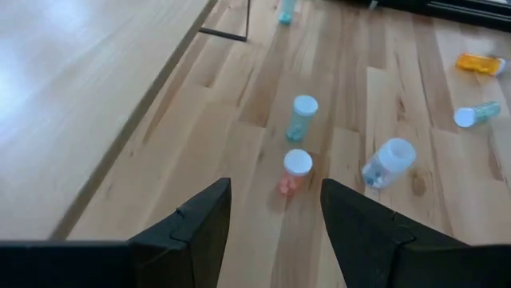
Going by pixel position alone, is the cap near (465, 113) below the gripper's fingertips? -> no
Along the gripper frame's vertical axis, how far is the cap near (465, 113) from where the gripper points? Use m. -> 0.023 m down
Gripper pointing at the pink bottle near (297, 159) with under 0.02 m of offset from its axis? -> no
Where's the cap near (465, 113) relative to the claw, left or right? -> right
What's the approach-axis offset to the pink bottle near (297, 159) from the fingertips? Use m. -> 0.133 m
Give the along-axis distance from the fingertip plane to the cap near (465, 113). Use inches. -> 10.1 in
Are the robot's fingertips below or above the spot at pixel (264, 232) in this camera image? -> above
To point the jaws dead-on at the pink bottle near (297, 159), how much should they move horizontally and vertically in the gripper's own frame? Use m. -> 0.028 m right and 0.042 m down
